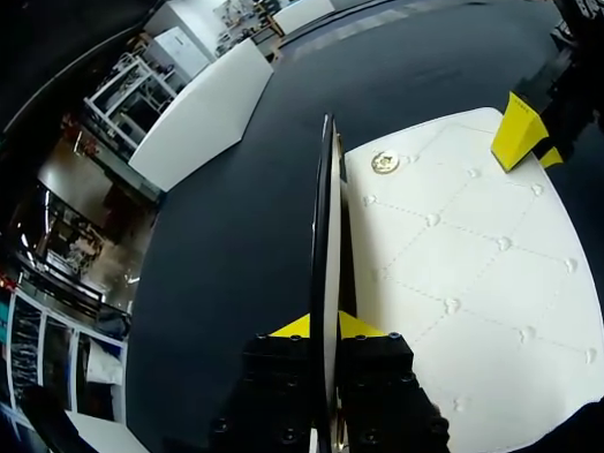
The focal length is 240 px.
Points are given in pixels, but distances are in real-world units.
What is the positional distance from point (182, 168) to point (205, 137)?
0.118 metres

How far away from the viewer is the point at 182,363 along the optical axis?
0.818ft

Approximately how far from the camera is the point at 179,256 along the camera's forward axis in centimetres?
37.2

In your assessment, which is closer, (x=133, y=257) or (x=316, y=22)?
(x=316, y=22)

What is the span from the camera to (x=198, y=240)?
1.168ft

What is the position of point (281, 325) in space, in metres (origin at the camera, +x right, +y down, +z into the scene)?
(-0.019, 0.087, 0.202)

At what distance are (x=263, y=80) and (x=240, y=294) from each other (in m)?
0.584

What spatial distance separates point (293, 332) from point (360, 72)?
427mm

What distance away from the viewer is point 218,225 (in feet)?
1.120

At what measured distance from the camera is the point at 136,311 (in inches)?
15.49

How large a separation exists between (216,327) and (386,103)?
0.344m

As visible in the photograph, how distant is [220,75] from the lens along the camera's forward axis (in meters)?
0.425

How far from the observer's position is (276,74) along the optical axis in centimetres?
61.7

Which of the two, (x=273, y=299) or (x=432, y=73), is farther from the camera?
(x=432, y=73)

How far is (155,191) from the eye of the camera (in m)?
3.098

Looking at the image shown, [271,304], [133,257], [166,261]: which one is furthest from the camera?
[133,257]

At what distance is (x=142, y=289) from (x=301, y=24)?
143.5cm

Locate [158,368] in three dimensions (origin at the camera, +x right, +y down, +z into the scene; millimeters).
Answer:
(-222, 209, 274)

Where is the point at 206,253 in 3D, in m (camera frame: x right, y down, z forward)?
(-0.135, 0.037, 0.325)

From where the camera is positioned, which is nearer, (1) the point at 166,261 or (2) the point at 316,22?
(1) the point at 166,261

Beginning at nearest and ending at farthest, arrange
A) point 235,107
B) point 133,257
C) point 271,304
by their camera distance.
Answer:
point 271,304 < point 235,107 < point 133,257

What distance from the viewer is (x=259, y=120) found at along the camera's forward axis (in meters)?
0.464

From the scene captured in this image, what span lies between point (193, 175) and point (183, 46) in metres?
4.931
